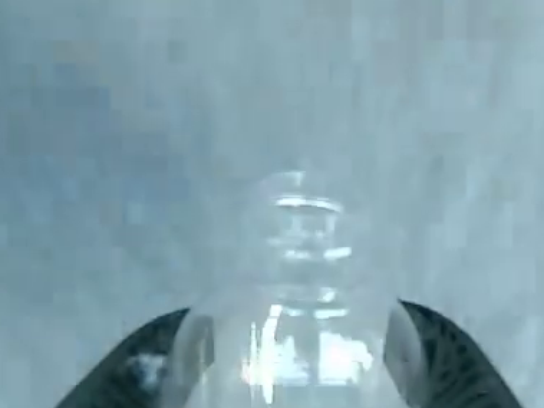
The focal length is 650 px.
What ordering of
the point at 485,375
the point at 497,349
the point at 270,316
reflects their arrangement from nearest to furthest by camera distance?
the point at 485,375 → the point at 270,316 → the point at 497,349

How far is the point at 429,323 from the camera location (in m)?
0.115

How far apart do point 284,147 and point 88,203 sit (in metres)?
0.054

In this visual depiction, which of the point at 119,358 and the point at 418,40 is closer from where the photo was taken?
the point at 119,358

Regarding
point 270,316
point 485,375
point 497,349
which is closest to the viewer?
point 485,375

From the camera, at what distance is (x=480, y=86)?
0.181 metres

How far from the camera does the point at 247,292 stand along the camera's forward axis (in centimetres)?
17.2

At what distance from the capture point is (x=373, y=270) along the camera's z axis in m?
0.180

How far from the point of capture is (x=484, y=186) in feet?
0.609

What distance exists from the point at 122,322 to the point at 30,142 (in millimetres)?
53

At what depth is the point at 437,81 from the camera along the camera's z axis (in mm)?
179

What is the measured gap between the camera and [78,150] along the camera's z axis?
0.565 ft

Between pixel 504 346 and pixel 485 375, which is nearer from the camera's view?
pixel 485 375

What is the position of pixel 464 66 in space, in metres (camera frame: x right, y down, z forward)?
(0.054, -0.039, 0.180)

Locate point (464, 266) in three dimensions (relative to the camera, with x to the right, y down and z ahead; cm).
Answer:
(5.7, 1.9, 18.8)

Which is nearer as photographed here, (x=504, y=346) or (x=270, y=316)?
(x=270, y=316)

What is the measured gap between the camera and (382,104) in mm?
179

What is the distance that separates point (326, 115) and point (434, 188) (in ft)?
0.125

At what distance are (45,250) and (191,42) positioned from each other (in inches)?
2.61

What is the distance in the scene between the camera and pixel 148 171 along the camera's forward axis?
0.573ft

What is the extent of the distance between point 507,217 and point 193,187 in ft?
0.302

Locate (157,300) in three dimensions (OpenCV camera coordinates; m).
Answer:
(-0.031, 0.026, 0.179)

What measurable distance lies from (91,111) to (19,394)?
0.077 meters
